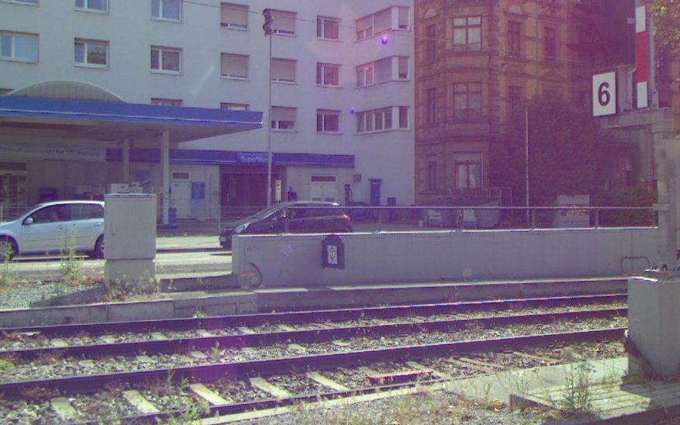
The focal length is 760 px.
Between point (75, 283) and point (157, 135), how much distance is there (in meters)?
30.3

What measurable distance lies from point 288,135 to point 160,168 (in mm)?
12852

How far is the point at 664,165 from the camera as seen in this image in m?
6.07

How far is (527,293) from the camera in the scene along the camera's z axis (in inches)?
557

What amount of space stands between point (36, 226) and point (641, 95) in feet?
52.2

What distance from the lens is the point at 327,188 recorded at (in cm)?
4746

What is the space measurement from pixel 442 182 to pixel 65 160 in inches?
789

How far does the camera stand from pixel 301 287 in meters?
12.5

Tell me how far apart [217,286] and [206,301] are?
29 centimetres

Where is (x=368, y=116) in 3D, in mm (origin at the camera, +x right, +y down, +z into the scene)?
(1744, -5664, 46303)

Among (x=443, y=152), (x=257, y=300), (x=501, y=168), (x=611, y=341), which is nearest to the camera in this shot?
(x=611, y=341)

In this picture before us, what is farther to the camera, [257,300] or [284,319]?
[257,300]

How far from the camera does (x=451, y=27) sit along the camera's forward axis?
4151 cm

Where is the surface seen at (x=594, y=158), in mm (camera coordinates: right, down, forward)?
(12744, -2624, 38292)

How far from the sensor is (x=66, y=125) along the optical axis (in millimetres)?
37265

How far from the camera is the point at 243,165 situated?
147ft

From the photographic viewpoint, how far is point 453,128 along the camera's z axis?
1623 inches

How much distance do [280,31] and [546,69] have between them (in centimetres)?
1579

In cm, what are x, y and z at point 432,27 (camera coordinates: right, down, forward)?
(526, -1013, 4294)

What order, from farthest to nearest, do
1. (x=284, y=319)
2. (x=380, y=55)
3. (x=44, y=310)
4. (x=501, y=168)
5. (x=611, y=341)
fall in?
(x=380, y=55) > (x=501, y=168) > (x=284, y=319) > (x=44, y=310) > (x=611, y=341)

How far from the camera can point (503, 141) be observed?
37.4 meters

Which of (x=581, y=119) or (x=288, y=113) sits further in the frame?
(x=288, y=113)
